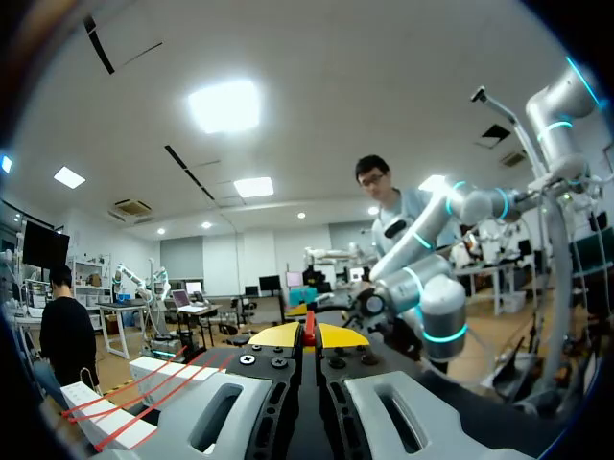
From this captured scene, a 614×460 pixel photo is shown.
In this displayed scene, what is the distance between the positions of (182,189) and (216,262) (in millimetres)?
2513

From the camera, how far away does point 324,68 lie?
126.9cm

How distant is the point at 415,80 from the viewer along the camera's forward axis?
1.326 metres

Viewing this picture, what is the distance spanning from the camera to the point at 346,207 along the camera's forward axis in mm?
4429

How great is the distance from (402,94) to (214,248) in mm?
5146

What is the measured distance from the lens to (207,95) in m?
1.294

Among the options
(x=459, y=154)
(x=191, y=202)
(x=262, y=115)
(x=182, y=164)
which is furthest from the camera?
(x=191, y=202)

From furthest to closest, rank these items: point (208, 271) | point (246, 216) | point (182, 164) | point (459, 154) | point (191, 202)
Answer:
point (208, 271) > point (246, 216) > point (191, 202) > point (459, 154) > point (182, 164)

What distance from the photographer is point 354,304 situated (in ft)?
1.279

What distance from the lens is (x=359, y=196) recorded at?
4138mm

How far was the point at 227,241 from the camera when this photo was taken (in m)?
4.952

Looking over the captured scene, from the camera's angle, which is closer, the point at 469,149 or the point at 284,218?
the point at 469,149

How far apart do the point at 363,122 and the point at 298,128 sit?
2.417 ft

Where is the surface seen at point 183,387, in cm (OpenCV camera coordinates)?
(-23.0, 27.2, 23.3)

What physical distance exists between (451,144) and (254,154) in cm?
287.5

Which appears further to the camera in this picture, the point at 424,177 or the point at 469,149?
the point at 424,177

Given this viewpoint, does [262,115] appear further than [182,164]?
No

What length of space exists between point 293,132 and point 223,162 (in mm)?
1034

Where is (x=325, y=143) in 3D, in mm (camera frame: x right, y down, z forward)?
(178, -1181, 2372)

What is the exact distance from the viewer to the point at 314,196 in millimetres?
4026

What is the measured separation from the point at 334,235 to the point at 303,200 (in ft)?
4.775

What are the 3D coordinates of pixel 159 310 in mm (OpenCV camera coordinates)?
(-2118, 1024, 2118)

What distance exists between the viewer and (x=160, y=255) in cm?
482.8
